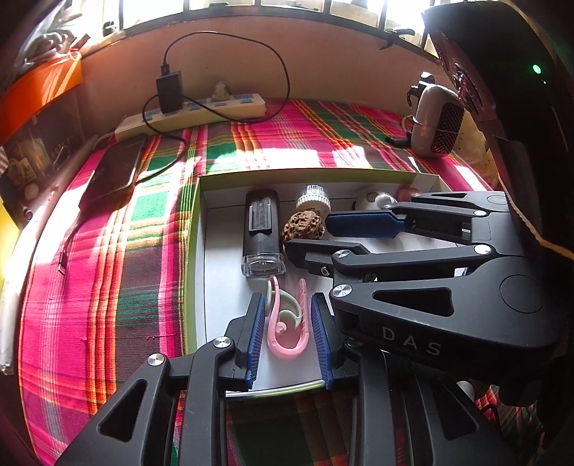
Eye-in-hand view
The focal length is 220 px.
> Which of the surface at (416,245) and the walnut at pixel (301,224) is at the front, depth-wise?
The walnut at pixel (301,224), by the look of it.
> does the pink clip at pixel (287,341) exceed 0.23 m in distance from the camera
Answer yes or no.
No
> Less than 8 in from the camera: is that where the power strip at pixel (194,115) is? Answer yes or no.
No
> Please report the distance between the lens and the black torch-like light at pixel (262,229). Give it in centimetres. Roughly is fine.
Maybe 14 cm.
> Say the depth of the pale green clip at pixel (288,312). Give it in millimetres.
Somewhere near 114 mm.
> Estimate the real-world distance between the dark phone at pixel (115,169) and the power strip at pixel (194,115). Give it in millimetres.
About 150 mm apart.
